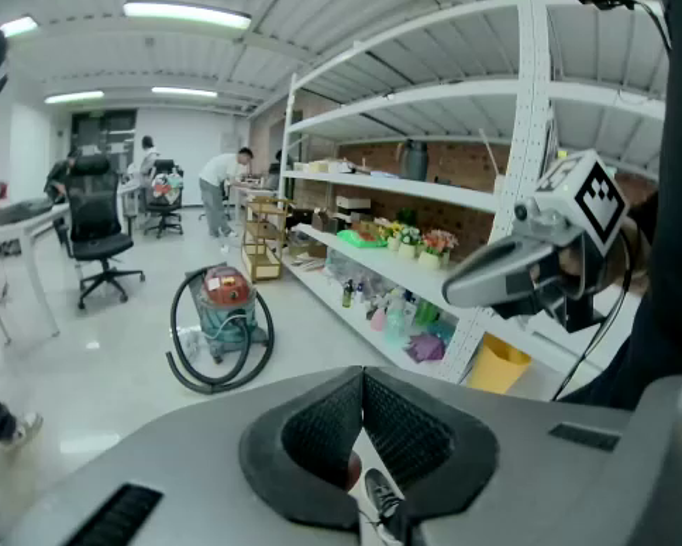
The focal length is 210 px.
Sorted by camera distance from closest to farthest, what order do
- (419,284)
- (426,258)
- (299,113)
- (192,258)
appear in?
(419,284) → (426,258) → (299,113) → (192,258)

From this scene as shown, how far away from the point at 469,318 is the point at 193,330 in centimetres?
161.7

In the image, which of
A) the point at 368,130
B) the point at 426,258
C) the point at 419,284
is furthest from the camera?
the point at 368,130

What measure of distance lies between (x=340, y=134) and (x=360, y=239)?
109.5 centimetres

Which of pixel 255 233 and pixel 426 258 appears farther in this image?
pixel 255 233

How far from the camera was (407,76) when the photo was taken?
116.2 cm

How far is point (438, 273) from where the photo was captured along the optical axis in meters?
1.128

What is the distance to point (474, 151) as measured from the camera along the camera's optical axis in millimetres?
1144

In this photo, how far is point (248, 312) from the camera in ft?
3.996

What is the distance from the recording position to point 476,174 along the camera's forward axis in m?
1.173

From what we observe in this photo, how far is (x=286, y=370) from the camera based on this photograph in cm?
118.7

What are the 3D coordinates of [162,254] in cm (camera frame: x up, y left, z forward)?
(20.7, 226.3, 231.8)

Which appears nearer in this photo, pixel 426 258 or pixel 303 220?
pixel 426 258

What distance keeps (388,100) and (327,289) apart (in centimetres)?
134.4

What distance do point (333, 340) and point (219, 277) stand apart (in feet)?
2.757

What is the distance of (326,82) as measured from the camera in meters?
1.480

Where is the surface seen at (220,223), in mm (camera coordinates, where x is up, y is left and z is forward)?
(789, 1986, 3251)

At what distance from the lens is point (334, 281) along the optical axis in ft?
6.029

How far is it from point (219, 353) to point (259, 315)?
0.483 meters

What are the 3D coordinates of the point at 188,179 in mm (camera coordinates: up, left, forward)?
(2451, 4187, 4906)

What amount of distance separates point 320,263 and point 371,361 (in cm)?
114.6

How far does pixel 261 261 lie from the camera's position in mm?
2118
